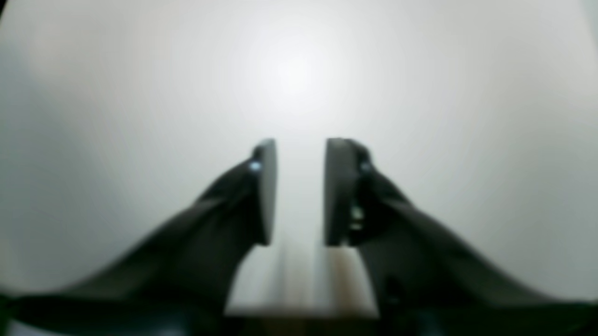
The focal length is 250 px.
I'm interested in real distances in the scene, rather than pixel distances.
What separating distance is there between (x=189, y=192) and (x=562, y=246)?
0.286 metres

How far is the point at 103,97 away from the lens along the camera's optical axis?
0.239m

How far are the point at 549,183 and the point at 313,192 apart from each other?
0.579 feet

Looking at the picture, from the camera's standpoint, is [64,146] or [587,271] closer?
[587,271]

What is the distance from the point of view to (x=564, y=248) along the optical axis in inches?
6.99

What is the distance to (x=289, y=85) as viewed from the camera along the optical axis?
0.220m

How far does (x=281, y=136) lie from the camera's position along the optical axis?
0.704ft

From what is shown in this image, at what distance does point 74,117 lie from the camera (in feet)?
0.786

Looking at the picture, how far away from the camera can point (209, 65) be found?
23.1cm

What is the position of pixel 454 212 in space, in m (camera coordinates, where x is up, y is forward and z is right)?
(-0.031, 0.190, 0.113)

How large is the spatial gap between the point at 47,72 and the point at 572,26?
0.483 metres

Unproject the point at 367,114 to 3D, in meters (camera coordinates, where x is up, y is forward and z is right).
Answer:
(0.047, 0.210, 0.053)

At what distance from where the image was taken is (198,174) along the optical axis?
0.218 m

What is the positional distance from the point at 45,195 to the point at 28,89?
114 mm

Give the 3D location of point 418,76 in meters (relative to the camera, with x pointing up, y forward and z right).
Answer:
(0.078, 0.210, 0.095)

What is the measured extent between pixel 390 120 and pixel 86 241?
28.1 centimetres

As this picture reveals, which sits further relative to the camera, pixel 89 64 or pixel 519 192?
pixel 89 64

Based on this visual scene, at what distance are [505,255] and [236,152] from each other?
0.721 feet

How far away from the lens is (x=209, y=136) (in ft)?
0.727

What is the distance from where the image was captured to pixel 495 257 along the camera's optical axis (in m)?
0.182
